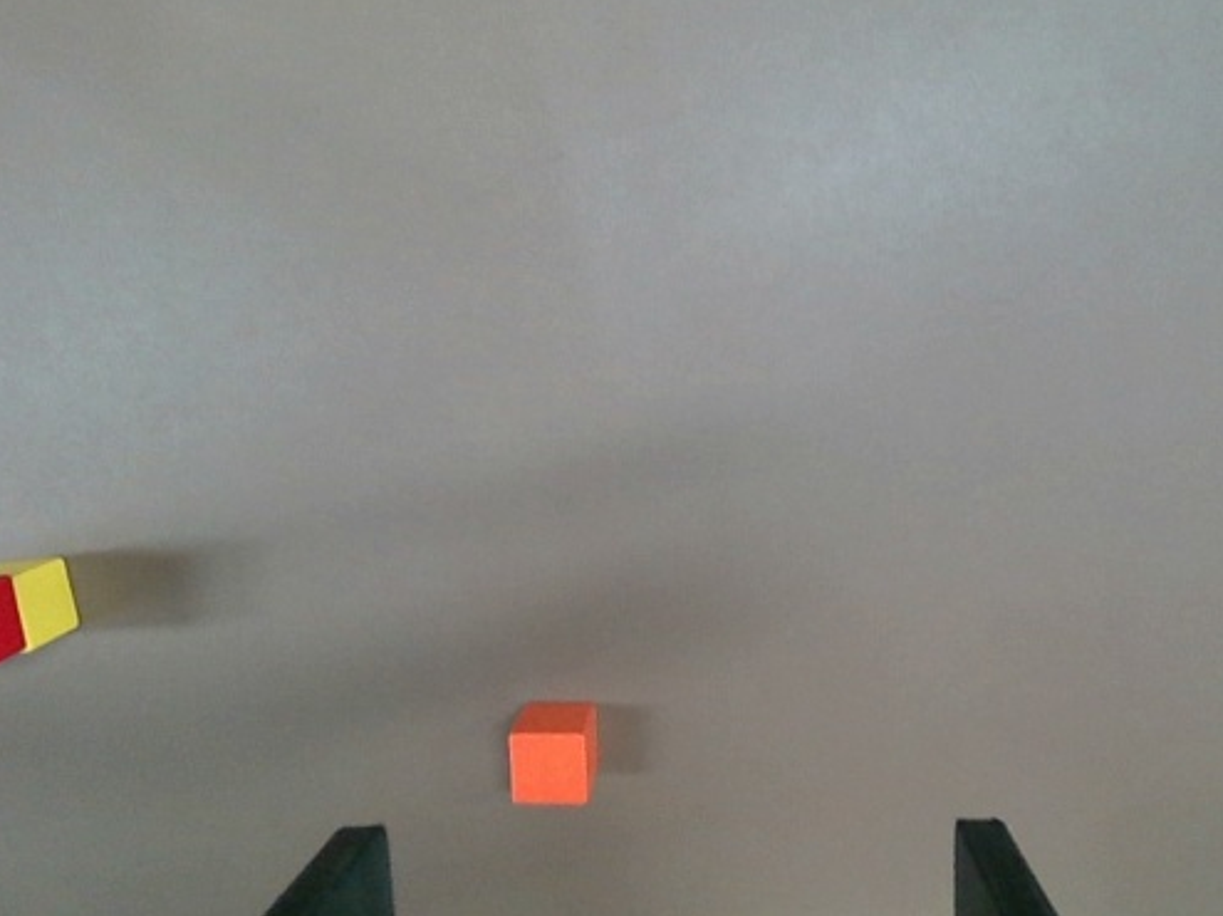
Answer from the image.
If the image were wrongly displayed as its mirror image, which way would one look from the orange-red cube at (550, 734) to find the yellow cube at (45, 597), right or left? Right
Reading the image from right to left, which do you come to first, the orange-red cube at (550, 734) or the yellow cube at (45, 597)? The orange-red cube
